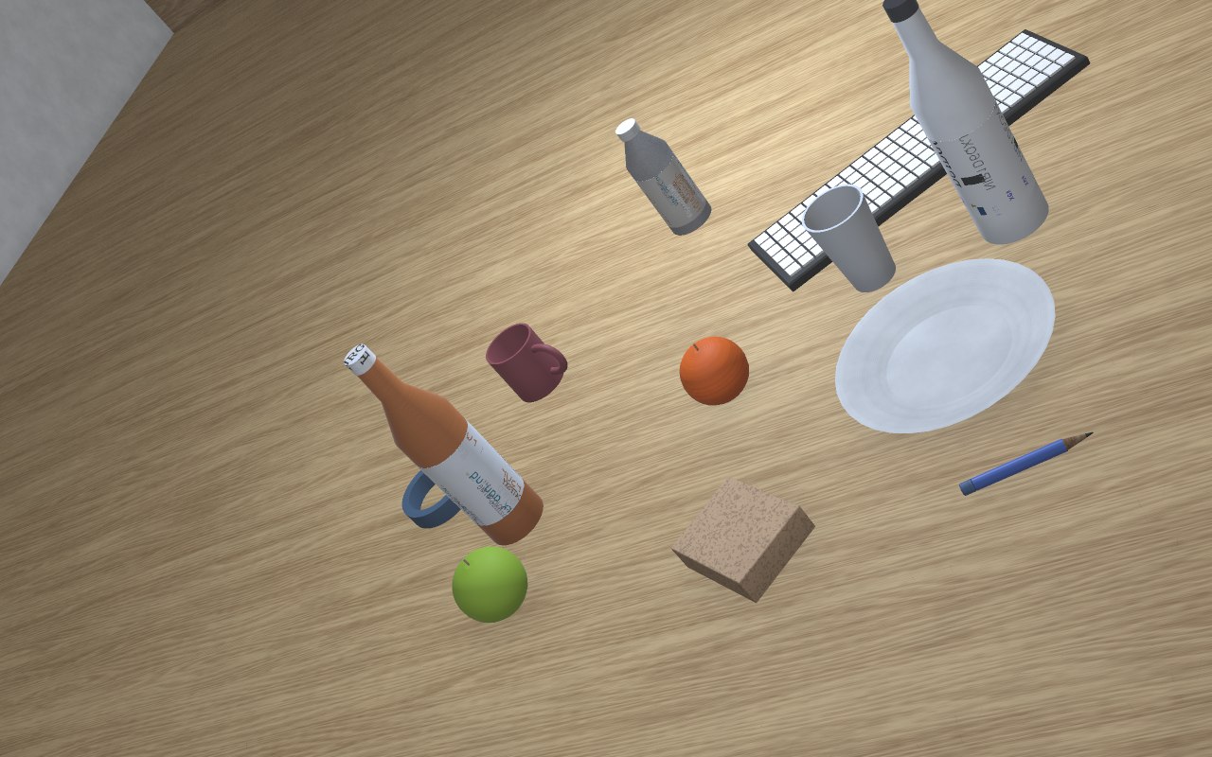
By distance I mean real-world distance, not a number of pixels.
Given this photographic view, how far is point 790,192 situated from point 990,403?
56.0 cm

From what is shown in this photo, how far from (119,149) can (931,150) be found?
2.93 meters

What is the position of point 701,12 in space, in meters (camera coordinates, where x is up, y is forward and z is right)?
(0.618, 2.261, 0.161)

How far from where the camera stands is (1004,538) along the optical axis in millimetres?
1174

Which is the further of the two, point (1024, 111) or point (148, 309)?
point (148, 309)

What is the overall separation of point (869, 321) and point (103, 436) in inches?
63.75

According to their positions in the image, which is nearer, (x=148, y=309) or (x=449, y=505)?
(x=449, y=505)

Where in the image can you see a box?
[743,538]

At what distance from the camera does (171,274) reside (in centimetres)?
288.8

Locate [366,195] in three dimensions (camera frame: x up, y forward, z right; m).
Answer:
(0.351, 2.560, -0.457)

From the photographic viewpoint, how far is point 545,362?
1.73 meters

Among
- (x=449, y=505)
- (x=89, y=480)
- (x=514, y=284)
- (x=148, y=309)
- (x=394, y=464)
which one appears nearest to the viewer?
(x=449, y=505)

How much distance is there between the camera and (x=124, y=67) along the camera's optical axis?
14.046 feet

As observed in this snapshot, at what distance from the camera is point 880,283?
58.96 inches

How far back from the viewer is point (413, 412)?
1.46 metres

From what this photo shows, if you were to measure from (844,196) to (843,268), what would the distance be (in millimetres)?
80

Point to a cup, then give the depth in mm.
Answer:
(850,237), 1448 mm

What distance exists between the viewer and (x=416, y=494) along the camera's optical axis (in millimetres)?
1730

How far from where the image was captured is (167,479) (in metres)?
2.22
